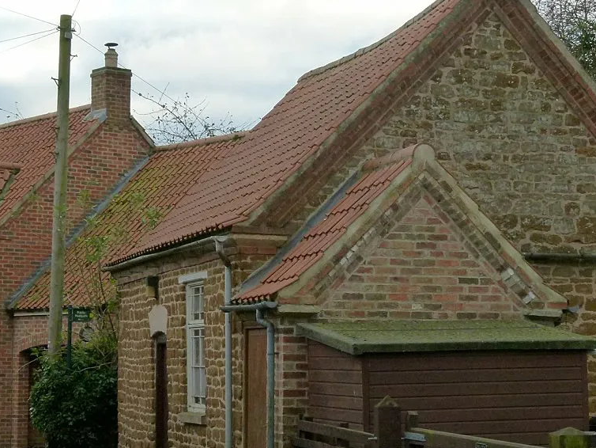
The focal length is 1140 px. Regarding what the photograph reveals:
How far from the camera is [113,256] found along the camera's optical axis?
24.0 metres

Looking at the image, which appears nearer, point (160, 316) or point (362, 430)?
point (362, 430)

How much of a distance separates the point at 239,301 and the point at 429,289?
2371mm

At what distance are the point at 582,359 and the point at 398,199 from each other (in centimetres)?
279

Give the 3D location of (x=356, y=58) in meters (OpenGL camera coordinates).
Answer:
(0.95, 2.71, -18.70)

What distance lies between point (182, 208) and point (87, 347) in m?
5.81

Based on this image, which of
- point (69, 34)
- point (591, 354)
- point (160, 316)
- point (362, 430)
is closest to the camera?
point (362, 430)

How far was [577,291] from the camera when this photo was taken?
16.2 meters

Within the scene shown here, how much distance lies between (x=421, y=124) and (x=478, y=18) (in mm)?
1871

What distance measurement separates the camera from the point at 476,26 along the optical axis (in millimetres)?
16306

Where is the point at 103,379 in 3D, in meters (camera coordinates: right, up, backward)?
(-3.84, -3.07, -22.59)

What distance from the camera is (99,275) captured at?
77.8ft

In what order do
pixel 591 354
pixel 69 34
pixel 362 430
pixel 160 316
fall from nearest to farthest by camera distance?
pixel 362 430 → pixel 591 354 → pixel 160 316 → pixel 69 34

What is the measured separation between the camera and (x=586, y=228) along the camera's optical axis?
1642cm

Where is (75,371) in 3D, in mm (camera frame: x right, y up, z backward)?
(-4399, -2923, -22719)

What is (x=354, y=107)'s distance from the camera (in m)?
15.4

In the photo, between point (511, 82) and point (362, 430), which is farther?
point (511, 82)

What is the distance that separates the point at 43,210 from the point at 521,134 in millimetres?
15143

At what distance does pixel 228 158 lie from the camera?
64.3 feet

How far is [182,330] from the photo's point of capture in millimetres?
16753

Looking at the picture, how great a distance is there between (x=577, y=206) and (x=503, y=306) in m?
3.60

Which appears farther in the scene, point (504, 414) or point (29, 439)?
point (29, 439)

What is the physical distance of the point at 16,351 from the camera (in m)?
27.3
